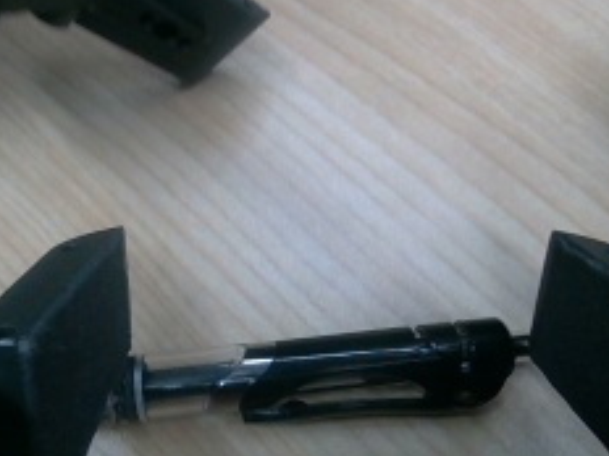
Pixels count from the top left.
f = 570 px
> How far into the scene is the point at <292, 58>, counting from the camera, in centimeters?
about 14.7 cm
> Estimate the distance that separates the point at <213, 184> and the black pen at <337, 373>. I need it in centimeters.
about 5.1 cm
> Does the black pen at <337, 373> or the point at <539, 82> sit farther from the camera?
the point at <539, 82>
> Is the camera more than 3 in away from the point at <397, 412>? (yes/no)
yes
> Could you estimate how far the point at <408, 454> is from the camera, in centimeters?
about 10.4 cm
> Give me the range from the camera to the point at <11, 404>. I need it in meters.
about 0.060 m
